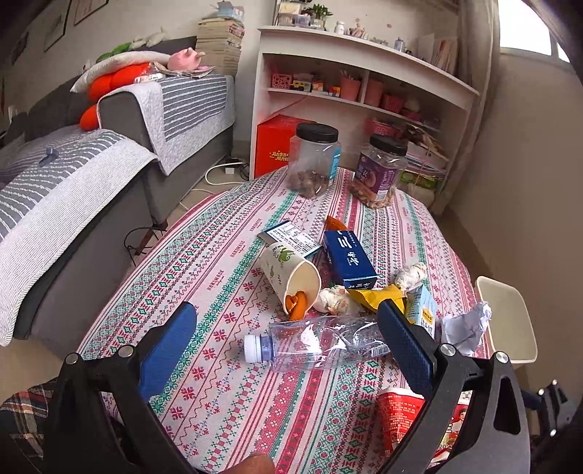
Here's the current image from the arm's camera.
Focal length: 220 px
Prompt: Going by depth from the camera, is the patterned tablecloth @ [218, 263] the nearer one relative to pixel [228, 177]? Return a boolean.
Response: true

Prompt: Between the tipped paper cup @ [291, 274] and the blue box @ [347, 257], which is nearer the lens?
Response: the tipped paper cup

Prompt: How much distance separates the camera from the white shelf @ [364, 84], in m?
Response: 0.883 m

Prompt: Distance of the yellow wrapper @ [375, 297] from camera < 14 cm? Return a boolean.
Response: false

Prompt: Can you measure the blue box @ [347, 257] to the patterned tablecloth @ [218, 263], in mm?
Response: 199 mm

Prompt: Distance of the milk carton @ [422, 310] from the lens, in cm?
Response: 25.7 cm

